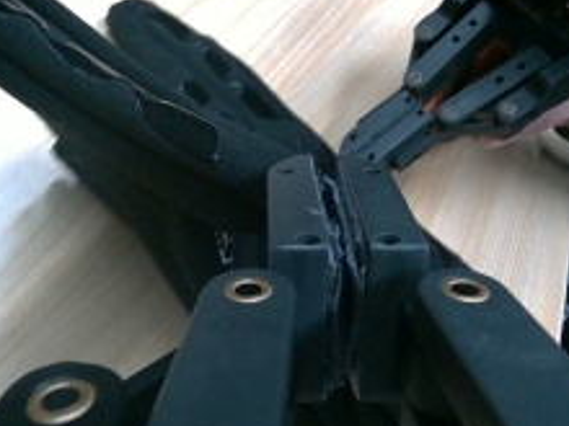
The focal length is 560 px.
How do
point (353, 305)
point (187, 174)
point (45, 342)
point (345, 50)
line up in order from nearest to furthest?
point (353, 305), point (187, 174), point (45, 342), point (345, 50)

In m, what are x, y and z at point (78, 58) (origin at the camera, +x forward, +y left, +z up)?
(0.118, 0.043, 0.033)

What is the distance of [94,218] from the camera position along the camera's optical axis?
0.603 ft

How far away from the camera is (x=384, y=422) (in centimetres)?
16.2

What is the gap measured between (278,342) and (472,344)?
2.3 centimetres

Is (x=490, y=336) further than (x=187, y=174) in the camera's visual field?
No

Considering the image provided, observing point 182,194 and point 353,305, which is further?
point 182,194

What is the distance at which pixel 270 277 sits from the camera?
8.0cm

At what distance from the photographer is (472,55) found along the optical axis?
241mm

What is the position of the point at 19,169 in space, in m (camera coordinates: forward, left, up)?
(0.180, 0.085, 0.014)

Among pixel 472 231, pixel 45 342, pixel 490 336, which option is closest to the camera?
pixel 490 336

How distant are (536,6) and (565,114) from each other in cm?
5.2

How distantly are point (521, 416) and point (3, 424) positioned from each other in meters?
0.05

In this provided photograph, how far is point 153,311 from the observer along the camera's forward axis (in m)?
0.18

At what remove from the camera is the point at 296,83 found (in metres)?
0.28

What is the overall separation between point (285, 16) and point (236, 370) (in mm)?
276

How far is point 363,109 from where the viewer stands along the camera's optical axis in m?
0.29

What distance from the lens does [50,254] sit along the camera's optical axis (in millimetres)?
170

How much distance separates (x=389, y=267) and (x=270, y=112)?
154mm

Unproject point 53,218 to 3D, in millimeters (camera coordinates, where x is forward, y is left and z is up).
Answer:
(177, 73, -2)

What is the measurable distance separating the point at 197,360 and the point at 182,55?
18.2cm

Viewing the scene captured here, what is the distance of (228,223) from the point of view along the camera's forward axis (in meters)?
0.14

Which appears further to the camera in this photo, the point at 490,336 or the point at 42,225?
the point at 42,225
